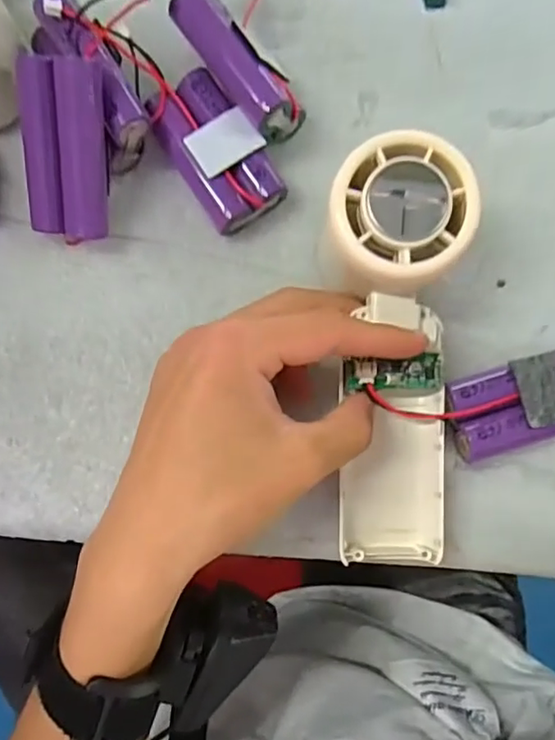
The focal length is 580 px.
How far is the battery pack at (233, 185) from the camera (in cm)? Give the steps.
Endpoints: (175, 88), (262, 216)
Real span ≈ 6.9 cm
Apparent span = √((262 - 175)² + (216 - 88)²) = 155 px
Depth = focal length × real span / apparent span = 580 × 6.9 / 155 = 25.8 cm
